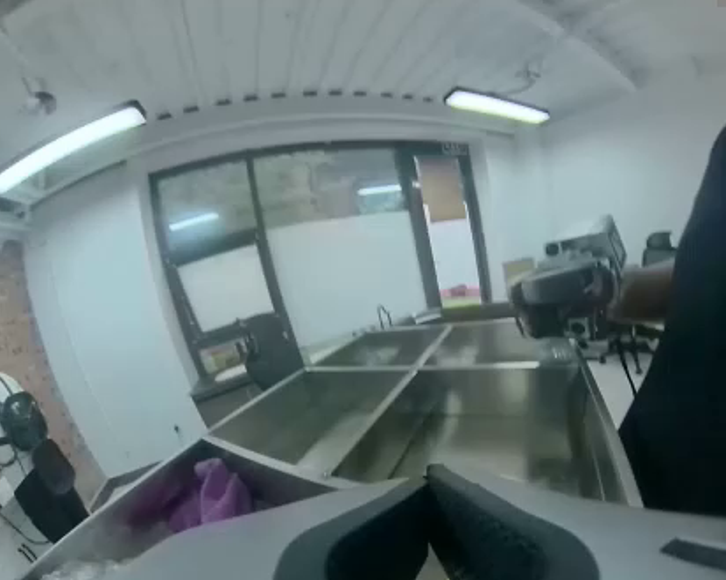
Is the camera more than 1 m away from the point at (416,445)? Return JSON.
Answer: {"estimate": false}
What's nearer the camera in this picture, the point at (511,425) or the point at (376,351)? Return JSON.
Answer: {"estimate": "point at (511,425)"}
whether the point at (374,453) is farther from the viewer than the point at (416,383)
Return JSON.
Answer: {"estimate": false}
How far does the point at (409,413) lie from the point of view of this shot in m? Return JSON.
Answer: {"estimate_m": 0.550}
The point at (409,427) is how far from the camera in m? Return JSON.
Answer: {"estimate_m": 0.542}
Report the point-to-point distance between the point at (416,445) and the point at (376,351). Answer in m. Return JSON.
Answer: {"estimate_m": 0.526}
